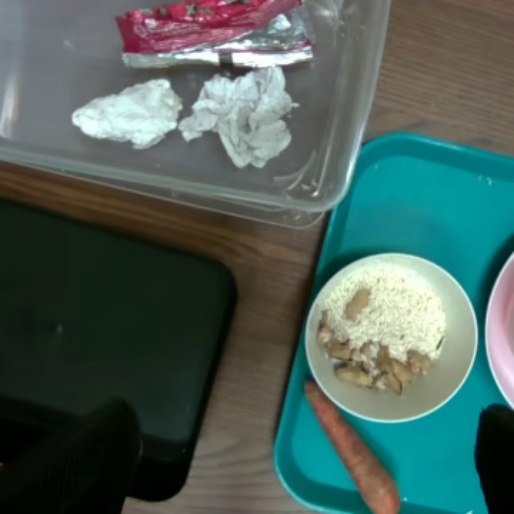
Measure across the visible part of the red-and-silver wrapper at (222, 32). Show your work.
Actual size ≈ 12.6 cm
Edges: (122, 34), (310, 32)
Size in the image = √((310 - 122)² + (34 - 32)²) = 188 px
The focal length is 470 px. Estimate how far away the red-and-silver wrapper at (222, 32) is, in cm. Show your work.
Depth = focal length × actual size / size in the image = 470 × 12.6 / 188 = 31.5 cm
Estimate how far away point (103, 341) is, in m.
0.363
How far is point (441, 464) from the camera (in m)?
0.378
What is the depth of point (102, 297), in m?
0.360
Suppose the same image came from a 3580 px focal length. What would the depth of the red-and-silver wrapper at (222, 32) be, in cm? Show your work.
Depth = focal length × actual size / size in the image = 3580 × 12.6 / 188 = 239.9 cm
